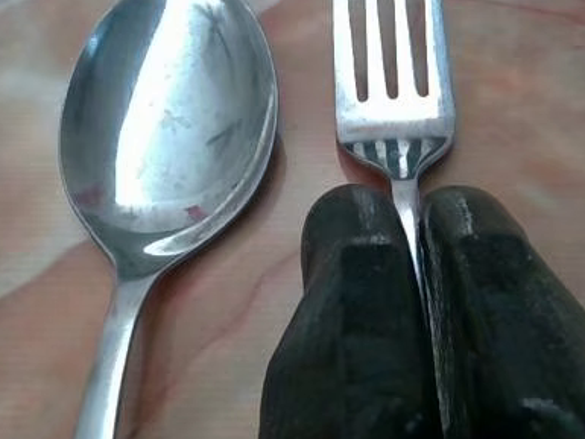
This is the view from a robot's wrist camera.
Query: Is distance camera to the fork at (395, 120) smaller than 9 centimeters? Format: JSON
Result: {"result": false}
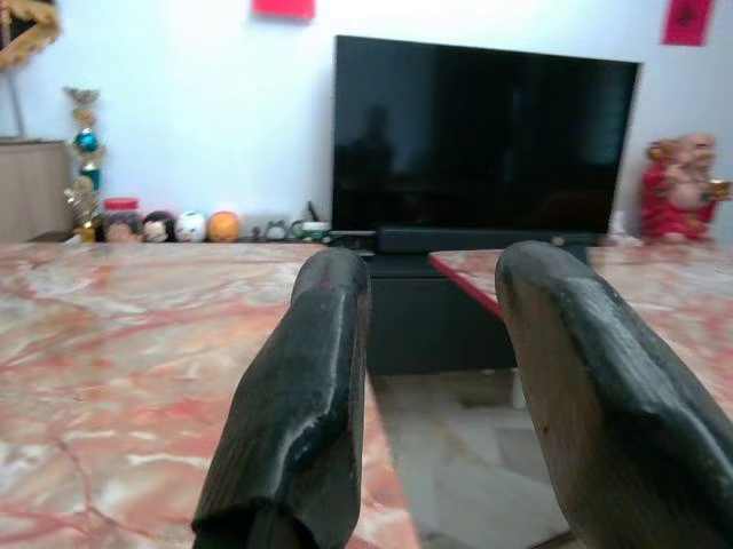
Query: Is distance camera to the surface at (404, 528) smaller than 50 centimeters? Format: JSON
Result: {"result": true}
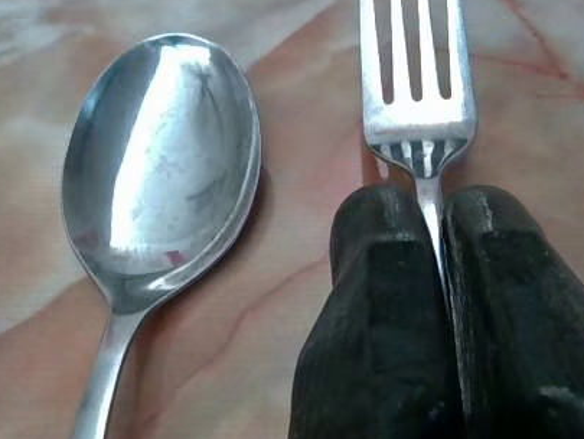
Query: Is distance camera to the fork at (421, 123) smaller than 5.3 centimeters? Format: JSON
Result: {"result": false}
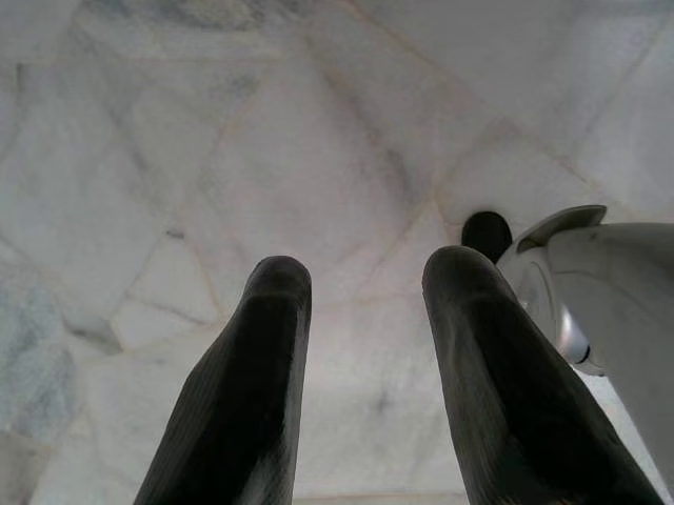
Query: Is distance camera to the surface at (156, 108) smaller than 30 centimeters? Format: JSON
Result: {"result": false}
